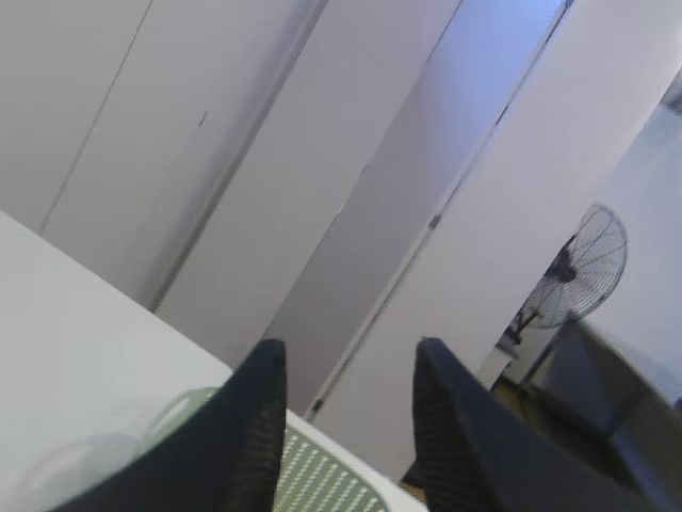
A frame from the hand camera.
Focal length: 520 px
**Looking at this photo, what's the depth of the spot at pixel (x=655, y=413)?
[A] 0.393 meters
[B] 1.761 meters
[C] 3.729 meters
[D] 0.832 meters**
C

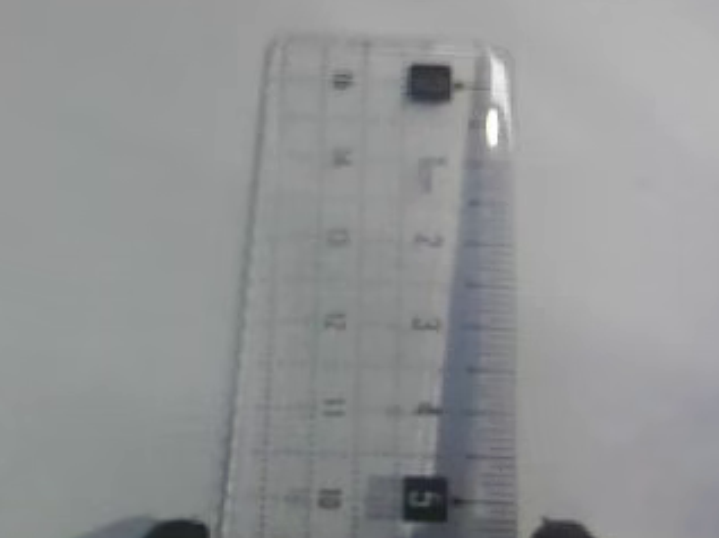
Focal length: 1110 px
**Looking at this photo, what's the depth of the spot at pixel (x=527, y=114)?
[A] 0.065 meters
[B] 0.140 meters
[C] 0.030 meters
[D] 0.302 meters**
B

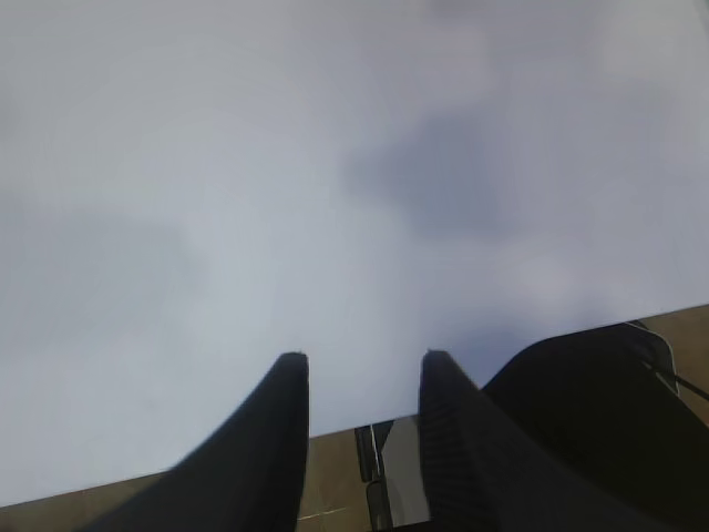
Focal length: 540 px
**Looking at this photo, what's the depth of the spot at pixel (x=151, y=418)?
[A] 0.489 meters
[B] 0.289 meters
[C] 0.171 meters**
B

